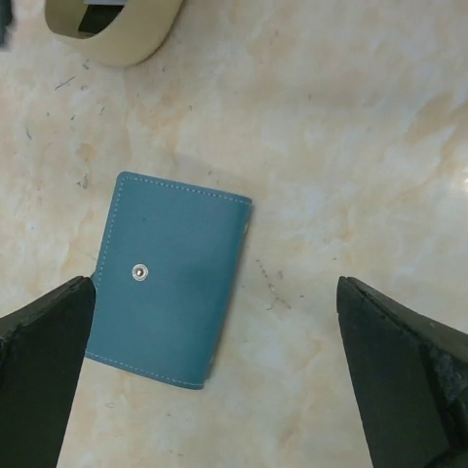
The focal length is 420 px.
How much distance separates the camera from the blue stitched leather case @ 176,223, in centimetres? Answer in JSON. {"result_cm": 22.6}
Which direction, left or right, aligns the end effector with the blue stitched leather case @ 176,223? Answer in JSON. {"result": "left"}
